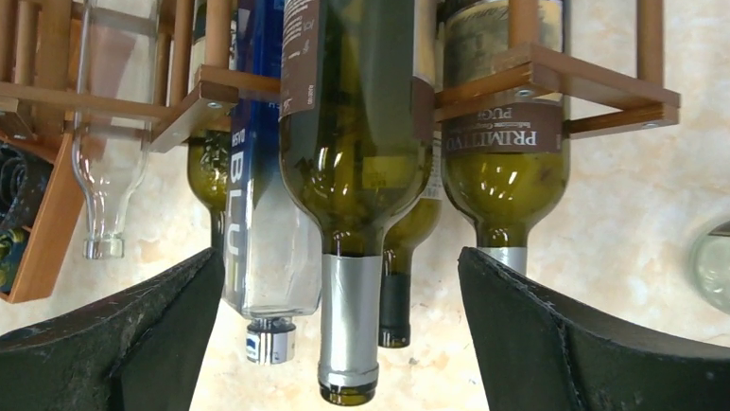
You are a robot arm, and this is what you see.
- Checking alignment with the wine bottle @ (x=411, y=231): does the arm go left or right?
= right
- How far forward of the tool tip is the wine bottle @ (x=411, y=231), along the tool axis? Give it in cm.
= 10.2
